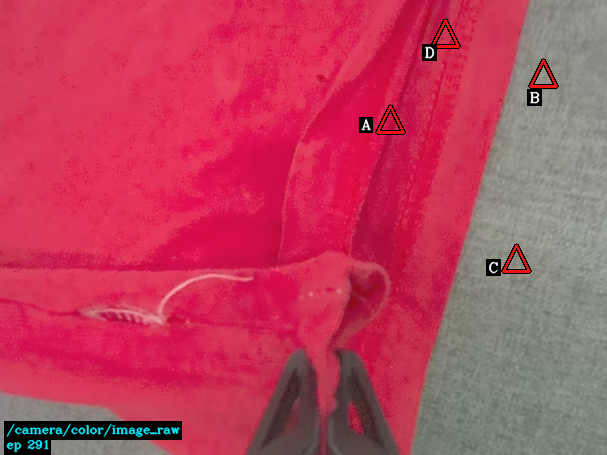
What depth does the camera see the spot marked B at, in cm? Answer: 12.5
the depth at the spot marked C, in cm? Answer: 12.1
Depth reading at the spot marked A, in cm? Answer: 12.5
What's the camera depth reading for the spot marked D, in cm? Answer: 12.5
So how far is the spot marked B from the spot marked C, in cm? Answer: 4.4
